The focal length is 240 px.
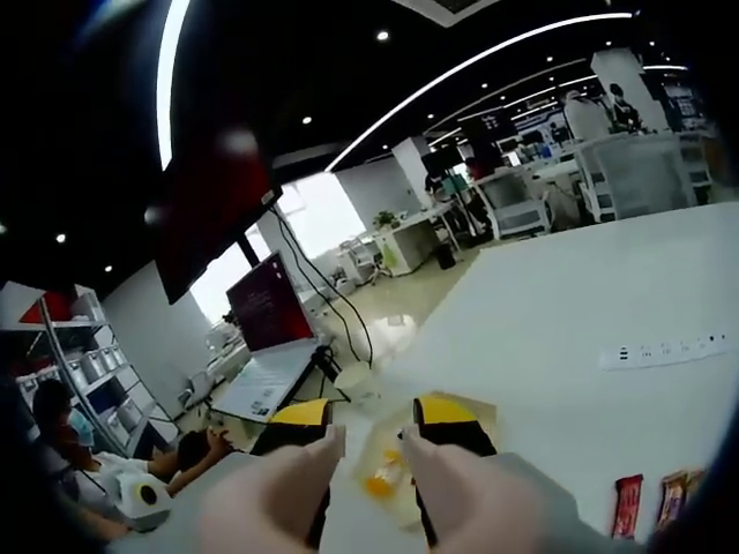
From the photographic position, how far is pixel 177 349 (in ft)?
9.578

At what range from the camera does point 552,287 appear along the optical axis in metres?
0.454

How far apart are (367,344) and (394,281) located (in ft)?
5.910

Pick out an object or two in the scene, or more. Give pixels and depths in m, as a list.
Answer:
- container (386,468): 0.265 m

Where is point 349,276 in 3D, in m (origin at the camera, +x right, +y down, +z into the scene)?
(-0.484, -0.178, 4.850)

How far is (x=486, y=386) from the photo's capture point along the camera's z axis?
0.341m

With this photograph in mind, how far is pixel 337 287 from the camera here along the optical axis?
4623mm

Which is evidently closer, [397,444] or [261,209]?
[397,444]

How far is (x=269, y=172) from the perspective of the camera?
359 mm

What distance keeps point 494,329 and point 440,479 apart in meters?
0.465

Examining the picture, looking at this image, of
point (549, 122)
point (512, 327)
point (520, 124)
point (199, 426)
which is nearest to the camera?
point (512, 327)

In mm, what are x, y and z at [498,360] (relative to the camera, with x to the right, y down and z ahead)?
(220, 133, 376)

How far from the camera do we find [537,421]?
8.97 inches

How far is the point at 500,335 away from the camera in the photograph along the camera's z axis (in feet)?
1.416

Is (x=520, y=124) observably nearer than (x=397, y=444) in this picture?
No

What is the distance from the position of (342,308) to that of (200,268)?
140.04 inches

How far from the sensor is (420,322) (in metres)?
2.334

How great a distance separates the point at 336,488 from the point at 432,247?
422.5 cm
